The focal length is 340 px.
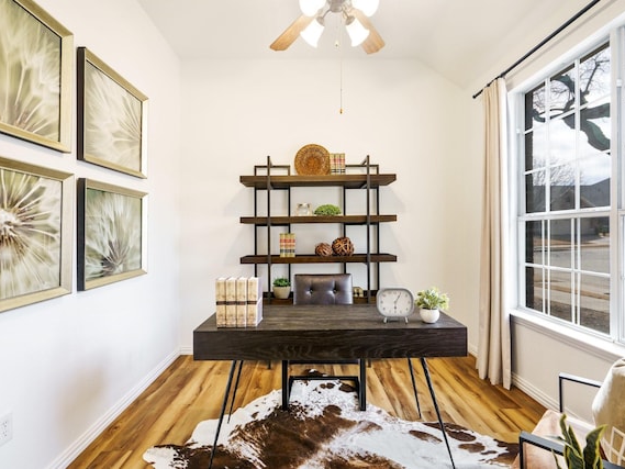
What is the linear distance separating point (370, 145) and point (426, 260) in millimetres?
1377

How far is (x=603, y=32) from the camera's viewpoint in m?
1.98

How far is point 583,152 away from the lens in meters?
2.24

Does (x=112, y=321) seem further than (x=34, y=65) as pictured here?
Yes

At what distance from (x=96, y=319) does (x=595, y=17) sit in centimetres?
353

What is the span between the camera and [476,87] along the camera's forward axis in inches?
130

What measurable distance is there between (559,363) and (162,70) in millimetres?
3975

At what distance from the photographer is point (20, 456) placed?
1.57 metres

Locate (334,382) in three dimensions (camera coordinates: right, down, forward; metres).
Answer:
(0.18, 1.23, 2.80)

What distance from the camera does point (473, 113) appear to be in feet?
11.0

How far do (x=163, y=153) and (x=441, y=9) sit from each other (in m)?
2.73

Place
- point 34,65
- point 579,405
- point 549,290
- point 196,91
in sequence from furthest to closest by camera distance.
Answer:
point 196,91
point 549,290
point 579,405
point 34,65

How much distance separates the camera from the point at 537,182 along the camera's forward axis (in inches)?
106

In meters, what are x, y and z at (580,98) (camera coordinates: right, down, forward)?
(1.81, -0.92, 2.27)

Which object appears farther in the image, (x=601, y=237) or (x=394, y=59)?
(x=394, y=59)

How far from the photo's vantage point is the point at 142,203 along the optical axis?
271 cm

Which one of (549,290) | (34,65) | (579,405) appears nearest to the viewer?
(34,65)

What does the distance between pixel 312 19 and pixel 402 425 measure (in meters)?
2.59

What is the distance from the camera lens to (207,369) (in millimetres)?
3141

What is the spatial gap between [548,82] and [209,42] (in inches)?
117

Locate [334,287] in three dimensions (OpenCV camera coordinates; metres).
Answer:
(0.18, 0.43, 2.78)

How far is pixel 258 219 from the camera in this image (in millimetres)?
3272

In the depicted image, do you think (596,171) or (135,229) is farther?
(135,229)
